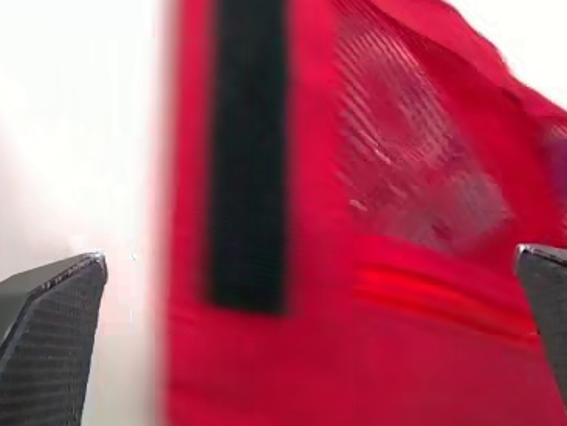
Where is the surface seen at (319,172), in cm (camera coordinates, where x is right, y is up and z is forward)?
(1.0, 1.1, 16.9)

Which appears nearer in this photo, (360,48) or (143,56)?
(143,56)

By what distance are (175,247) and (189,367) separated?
26 millimetres

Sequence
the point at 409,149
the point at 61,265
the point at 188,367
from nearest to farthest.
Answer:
the point at 61,265 < the point at 188,367 < the point at 409,149

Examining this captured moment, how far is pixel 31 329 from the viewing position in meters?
0.070

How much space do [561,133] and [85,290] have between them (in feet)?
0.791

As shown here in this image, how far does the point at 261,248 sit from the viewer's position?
14.7cm

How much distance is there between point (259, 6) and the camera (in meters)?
0.180

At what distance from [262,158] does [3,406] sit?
103mm

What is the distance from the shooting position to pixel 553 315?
94 mm

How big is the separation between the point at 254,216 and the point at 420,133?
8.8 cm

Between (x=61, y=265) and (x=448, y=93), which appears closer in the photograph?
(x=61, y=265)

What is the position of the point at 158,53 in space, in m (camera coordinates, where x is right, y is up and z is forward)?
(-0.032, 0.041, 0.155)

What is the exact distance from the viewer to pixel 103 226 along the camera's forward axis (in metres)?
0.125

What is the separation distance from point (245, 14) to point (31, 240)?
9.5 cm

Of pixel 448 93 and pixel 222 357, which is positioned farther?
pixel 448 93

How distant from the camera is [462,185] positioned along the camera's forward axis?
0.217 m

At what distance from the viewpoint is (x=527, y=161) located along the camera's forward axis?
0.254 meters

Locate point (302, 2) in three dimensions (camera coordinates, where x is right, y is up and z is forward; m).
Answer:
(0.006, 0.068, 0.196)

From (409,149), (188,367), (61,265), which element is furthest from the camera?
(409,149)

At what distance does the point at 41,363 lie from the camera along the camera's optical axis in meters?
0.072

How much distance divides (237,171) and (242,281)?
0.093ft

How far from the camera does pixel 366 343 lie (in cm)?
15.5
